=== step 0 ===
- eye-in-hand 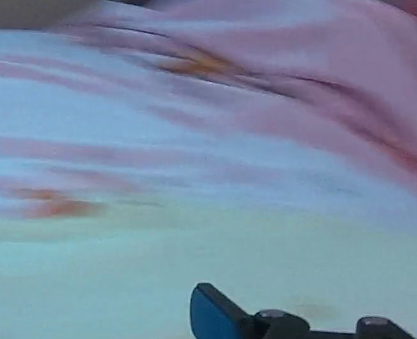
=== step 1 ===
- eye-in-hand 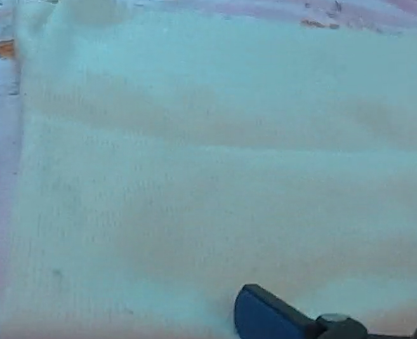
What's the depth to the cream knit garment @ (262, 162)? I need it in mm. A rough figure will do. 215
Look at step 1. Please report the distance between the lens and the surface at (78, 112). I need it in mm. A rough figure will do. 226
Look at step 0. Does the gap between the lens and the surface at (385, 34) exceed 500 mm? Yes
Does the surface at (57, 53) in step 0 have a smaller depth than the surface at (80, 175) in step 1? No
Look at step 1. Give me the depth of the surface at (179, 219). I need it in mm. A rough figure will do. 175
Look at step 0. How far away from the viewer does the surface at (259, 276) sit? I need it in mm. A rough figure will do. 292
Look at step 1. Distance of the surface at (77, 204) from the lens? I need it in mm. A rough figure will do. 172
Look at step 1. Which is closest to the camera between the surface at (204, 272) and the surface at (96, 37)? surface at (204, 272)
